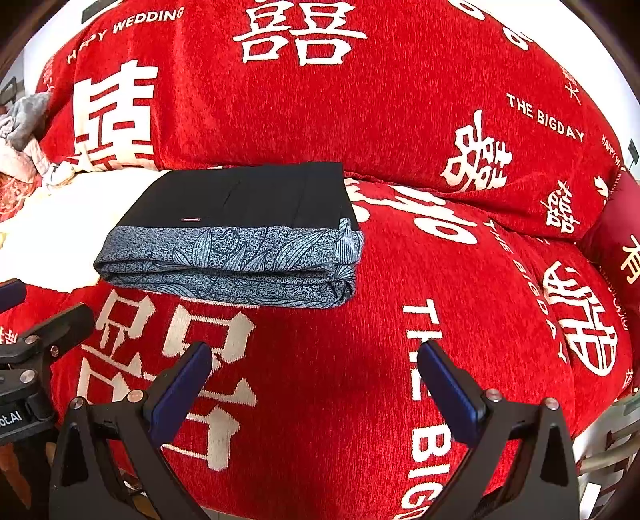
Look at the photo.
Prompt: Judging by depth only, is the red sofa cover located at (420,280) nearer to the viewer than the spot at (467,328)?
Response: No

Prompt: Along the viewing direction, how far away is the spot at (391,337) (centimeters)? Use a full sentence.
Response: The spot at (391,337) sits 21.2 centimeters from the camera.

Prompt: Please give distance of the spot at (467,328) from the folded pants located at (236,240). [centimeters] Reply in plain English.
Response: Straight-line distance, the spot at (467,328) to the folded pants located at (236,240): 24.5 centimeters.

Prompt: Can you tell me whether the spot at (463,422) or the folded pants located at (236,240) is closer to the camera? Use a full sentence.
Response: In this photo, of the spot at (463,422) and the folded pants located at (236,240), the one closer to the camera is the spot at (463,422).

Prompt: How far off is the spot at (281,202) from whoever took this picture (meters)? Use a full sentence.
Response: Looking through the camera, the spot at (281,202) is about 0.234 meters away.

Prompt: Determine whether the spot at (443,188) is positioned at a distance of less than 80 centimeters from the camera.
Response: Yes

